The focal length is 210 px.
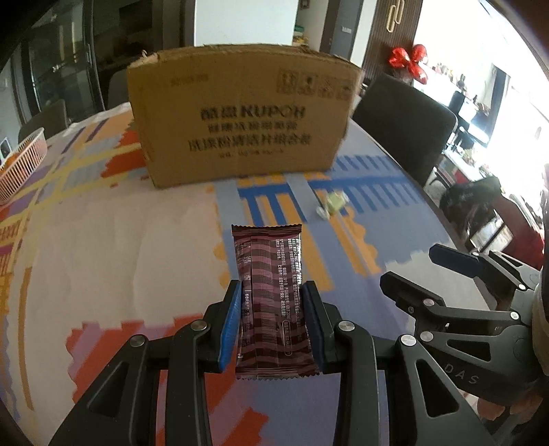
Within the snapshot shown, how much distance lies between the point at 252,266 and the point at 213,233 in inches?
3.53

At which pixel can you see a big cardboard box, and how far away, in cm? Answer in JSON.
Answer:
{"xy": [240, 113], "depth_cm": 17.5}

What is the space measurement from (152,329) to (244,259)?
0.331 feet

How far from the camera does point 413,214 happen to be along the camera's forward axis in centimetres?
24.7

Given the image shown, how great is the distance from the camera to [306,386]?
125 mm

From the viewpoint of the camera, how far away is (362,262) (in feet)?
0.638

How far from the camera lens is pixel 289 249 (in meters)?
0.129

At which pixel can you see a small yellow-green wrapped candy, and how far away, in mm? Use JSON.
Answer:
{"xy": [331, 204], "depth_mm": 222}

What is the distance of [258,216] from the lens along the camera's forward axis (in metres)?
0.215

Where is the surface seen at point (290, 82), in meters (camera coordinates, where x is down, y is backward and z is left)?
(-0.138, -0.157, -0.017)

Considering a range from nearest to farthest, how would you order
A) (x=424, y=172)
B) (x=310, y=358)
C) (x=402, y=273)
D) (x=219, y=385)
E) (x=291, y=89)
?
(x=310, y=358) < (x=219, y=385) < (x=291, y=89) < (x=402, y=273) < (x=424, y=172)

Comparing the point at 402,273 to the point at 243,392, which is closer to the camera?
the point at 243,392

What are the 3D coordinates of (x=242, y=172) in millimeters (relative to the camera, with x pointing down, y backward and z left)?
(-72, -239, 34)

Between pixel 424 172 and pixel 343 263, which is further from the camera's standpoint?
pixel 424 172

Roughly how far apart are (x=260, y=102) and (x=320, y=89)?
0.061 metres

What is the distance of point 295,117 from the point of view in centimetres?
19.2

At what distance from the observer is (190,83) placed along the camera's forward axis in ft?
0.446

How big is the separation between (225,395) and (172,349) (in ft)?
0.305

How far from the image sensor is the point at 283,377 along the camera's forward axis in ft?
0.310

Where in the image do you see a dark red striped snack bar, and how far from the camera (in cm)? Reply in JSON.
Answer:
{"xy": [272, 302], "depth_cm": 11.3}
